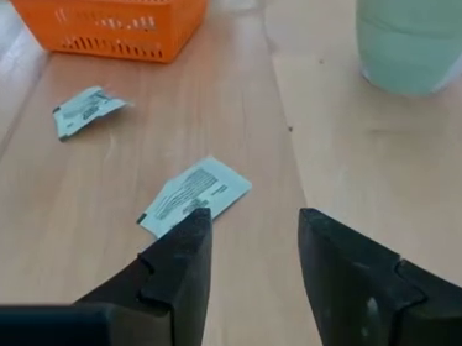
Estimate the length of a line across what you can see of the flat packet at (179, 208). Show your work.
Real span ≈ 5.8 cm
Endpoints: (151, 232), (230, 168)
Span in the image = √((230 - 151)² + (232 - 168)²) = 102 px
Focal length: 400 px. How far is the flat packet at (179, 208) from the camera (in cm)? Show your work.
Depth = focal length · real span / span in the image = 400 · 5.8 / 102 = 22.7 cm
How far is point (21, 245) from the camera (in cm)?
20.6
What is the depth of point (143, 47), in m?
0.316
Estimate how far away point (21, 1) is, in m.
0.313
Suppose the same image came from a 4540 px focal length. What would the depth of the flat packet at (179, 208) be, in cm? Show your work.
Depth = focal length · real span / span in the image = 4540 · 5.8 / 102 = 258.2 cm
